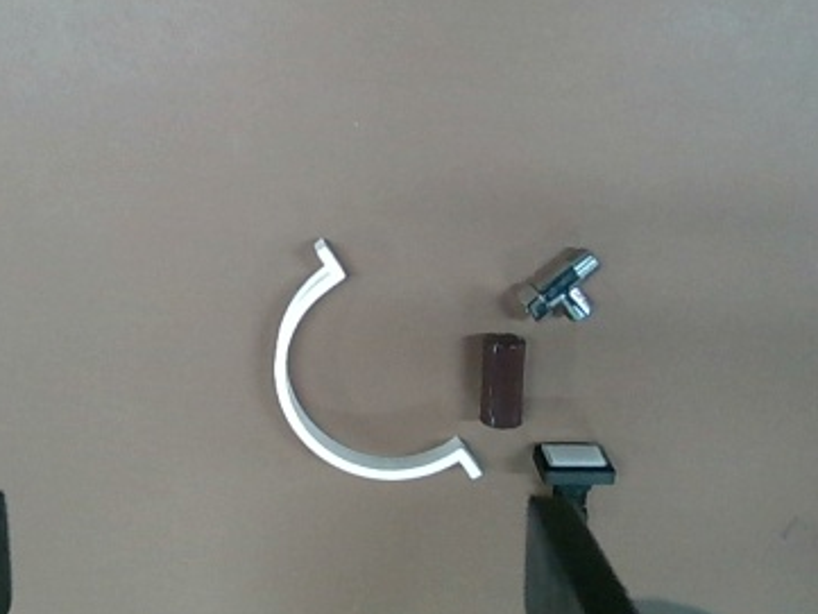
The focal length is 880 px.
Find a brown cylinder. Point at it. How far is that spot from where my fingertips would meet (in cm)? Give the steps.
Where the fingertips would meet: at (267, 545), depth ≈ 16.4 cm
Brown cylinder: at (504, 352), depth ≈ 60.1 cm
Forward = object depth - fingertip depth = 60.1 - 16.4 = 43.7 cm
Right of the fingertips ≈ 13.5 cm
Down from the fingertips ≈ 3.3 cm
Straight-line distance = √(forward² + right² + down²) = √(43.7² + 13.5² + 3.3²) = 45.9 cm
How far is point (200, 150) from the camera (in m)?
0.599
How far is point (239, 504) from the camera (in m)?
0.637
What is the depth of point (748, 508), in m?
0.645
